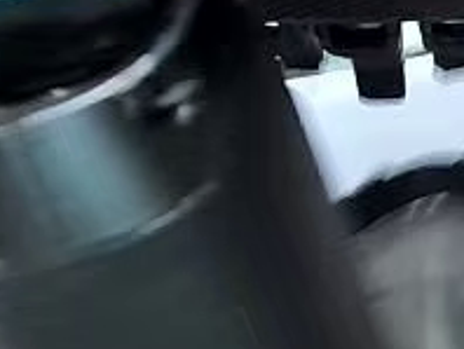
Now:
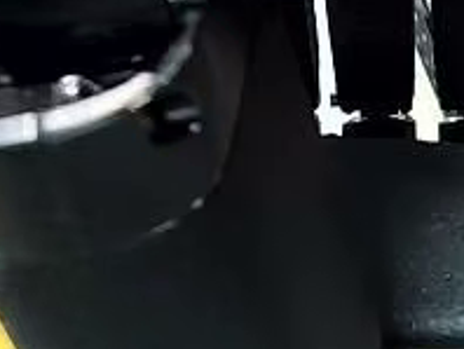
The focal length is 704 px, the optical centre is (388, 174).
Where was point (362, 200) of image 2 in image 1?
moved
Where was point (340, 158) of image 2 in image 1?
moved
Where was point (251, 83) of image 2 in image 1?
on the gripper
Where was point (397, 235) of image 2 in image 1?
moved
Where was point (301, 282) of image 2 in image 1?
on the gripper
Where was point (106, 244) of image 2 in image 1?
on the gripper
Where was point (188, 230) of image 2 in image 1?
on the gripper
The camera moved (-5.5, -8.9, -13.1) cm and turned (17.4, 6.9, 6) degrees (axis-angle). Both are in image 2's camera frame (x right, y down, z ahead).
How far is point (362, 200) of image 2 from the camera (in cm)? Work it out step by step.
Same point in image 1: it moved, so can't triangulate
Depth by eye ≈ 8.4 cm
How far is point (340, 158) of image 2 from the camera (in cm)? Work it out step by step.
Same point in image 1: it moved, so can't triangulate
Depth by eye ≈ 8.3 cm
